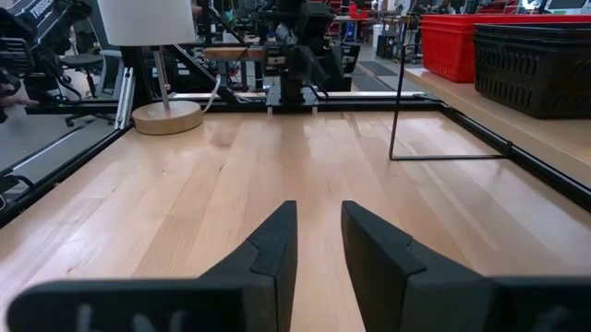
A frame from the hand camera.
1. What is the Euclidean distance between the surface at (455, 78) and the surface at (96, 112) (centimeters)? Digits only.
80.6
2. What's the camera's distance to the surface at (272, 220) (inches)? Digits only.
3.4
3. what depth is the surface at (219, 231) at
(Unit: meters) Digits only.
0.350
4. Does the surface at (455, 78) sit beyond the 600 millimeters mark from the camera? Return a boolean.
false
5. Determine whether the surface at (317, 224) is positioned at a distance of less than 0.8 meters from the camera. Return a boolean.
true
